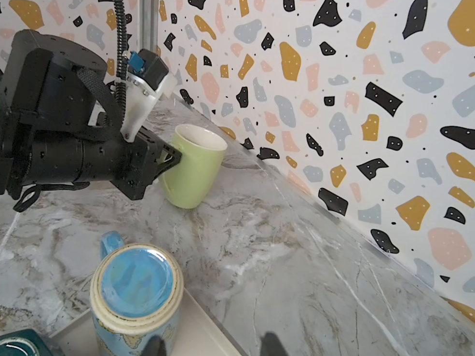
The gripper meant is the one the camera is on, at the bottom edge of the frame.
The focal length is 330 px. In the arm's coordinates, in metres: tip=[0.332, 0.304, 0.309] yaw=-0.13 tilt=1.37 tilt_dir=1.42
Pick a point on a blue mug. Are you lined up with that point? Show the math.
Blue mug: pixel (135, 280)
Spot straight below the gripper: below the picture
Error right in the picture: about -0.046 m
Error up in the picture: about 0.132 m
Picture right, in the arm's axes = (cos(yaw), sin(yaw)) = (cos(-0.13), sin(-0.13)) = (0.992, -0.130)
Picture up, in the arm's axes = (-sin(yaw), cos(yaw)) = (0.130, 0.992)
Move = error right * picture right + error up * picture up = -0.046 * (0.992, -0.130) + 0.132 * (0.130, 0.992) = (-0.028, 0.137) m
Target = tip + move = (0.332, 0.304) + (-0.028, 0.137) = (0.304, 0.441) m
Length of the move = sqrt((-0.028)^2 + 0.137^2) = 0.140 m
Lined up (within 0.02 m)? 0.140 >= 0.02, so no
